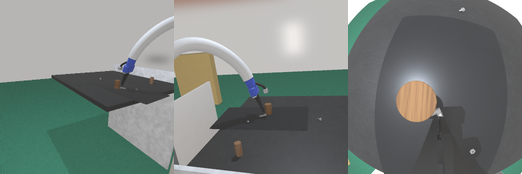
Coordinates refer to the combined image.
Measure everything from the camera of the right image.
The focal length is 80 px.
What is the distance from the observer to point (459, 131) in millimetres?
125

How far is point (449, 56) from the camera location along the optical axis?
0.479 ft

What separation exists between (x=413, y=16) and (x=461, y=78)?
218 millimetres

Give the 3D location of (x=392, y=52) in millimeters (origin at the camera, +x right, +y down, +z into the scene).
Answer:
(-89, -71, 145)

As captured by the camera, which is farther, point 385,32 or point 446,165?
point 385,32

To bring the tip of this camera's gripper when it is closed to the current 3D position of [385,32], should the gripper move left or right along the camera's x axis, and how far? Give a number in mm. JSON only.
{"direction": "left", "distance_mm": 137}

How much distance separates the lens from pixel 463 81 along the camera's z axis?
13.9 cm

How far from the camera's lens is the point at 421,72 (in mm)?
139

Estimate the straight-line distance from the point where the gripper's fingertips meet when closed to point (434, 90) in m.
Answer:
0.049

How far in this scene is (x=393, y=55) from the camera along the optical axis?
0.473ft

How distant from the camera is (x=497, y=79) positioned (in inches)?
5.58

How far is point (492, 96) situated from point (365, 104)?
0.857ft

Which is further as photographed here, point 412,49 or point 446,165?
point 412,49

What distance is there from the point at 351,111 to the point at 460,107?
0.840ft

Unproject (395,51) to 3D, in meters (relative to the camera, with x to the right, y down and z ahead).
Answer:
(-0.081, -0.073, 0.146)

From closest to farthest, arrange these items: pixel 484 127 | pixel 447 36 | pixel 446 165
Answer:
pixel 446 165 < pixel 484 127 < pixel 447 36

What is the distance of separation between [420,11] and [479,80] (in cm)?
25.4

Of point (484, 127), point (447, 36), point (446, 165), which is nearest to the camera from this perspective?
point (446, 165)

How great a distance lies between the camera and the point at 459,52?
14.8 cm

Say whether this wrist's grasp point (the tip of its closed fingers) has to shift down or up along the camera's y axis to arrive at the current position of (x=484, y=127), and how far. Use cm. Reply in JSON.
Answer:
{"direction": "down", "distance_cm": 3.6}

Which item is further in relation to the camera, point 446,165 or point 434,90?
point 434,90

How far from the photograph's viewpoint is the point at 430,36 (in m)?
0.153

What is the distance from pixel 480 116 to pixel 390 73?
18.7cm

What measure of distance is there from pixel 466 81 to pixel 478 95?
0.034m

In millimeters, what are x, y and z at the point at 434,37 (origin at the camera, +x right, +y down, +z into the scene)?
(-1, -106, 153)

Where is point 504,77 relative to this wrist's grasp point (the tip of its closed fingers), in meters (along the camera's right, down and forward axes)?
(0.156, -0.065, 0.039)

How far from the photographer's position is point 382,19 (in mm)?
168
